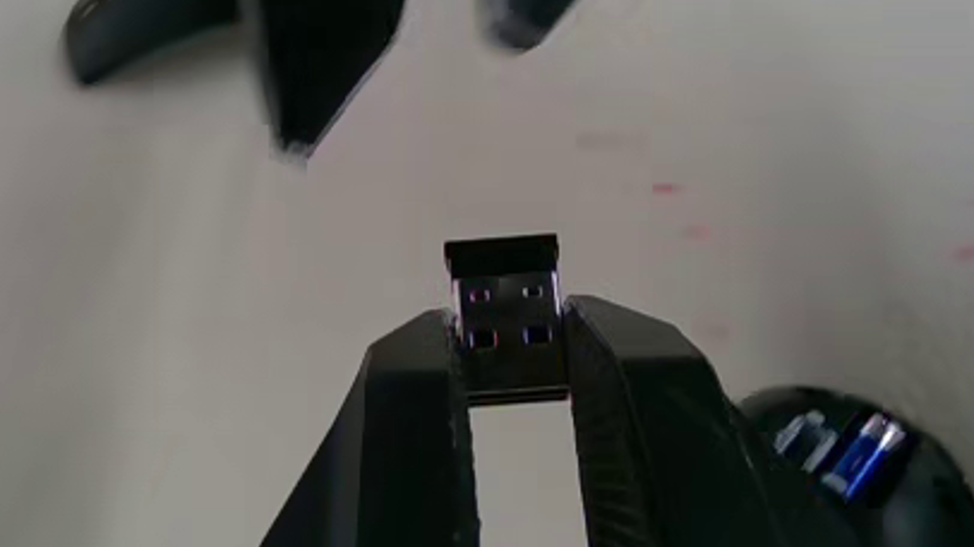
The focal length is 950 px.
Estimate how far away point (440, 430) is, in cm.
7.3
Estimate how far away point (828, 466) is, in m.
0.22
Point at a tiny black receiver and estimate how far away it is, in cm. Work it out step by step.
Location: (502, 284)
Edges: (500, 237), (511, 400)
Span in the image = √((511 − 500)² + (400 − 237)²) = 163 px
Actual span ≈ 1.8 cm
Distance from the camera = focal length × actual span / span in the image = 950 × 1.8 / 163 = 10.5 cm
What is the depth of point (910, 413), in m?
0.25
